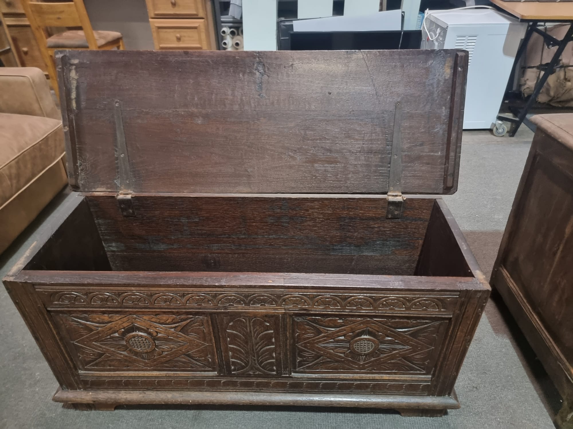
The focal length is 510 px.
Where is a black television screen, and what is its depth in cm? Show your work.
Pixel: (354, 40)
Endpoints: (281, 43), (421, 39)
Span in pixels = sqrt((421 - 281)^2 + (43 - 39)^2) = 140 px
Actual span ≈ 71.9 cm
Depth = focal length * actual span / span in pixels = 510 * 71.9 / 140 = 261.9 cm
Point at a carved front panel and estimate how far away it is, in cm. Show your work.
Pixel: (139, 342)
Endpoints: (62, 333), (212, 347)
Span in pixels = sqrt((212 - 62)^2 + (347 - 333)^2) = 151 px
Actual span ≈ 36.6 cm
Depth = focal length * actual span / span in pixels = 510 * 36.6 / 151 = 123.6 cm
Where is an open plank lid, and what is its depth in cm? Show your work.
Pixel: (263, 121)
Endpoints: (65, 121), (460, 121)
Span in pixels = 460 - 65 = 395 px
Actual span ≈ 106.3 cm
Depth = focal length * actual span / span in pixels = 510 * 106.3 / 395 = 137.2 cm
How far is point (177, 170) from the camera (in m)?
1.42
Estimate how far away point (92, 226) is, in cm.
148.1
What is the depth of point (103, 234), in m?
1.52
